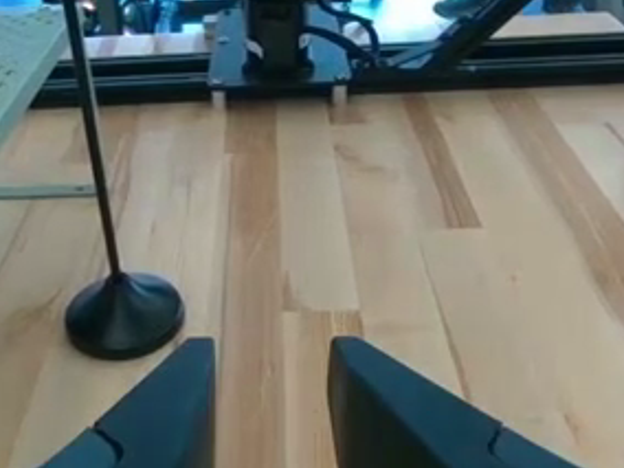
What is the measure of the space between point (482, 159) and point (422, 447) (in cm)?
53.3

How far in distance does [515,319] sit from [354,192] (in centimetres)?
16.5

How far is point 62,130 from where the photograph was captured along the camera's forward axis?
642 millimetres

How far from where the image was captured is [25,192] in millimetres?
543

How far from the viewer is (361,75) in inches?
27.20

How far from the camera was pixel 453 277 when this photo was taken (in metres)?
0.459

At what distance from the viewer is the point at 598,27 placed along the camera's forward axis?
31.60 inches

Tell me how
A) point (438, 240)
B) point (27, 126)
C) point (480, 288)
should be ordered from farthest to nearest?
1. point (27, 126)
2. point (438, 240)
3. point (480, 288)

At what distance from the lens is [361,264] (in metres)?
0.470

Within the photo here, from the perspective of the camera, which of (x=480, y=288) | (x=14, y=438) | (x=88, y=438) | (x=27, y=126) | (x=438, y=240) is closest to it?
(x=88, y=438)

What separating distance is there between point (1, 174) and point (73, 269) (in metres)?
0.165

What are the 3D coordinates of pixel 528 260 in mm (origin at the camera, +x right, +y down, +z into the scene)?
(135, 17, 475)

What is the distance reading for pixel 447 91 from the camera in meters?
0.698

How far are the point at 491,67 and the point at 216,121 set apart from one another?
0.263 meters

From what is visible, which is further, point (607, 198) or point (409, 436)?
point (607, 198)

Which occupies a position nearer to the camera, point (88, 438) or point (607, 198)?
point (88, 438)

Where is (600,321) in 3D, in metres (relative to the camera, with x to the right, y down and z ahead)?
(0.161, 0.050, 0.428)

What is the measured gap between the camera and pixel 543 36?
0.753 metres

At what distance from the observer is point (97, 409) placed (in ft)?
1.185

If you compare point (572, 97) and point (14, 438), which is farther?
point (572, 97)

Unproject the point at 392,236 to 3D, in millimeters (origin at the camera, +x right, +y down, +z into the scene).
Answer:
(52, 2, 496)

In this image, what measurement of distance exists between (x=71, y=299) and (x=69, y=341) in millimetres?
29

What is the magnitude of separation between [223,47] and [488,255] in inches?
14.08
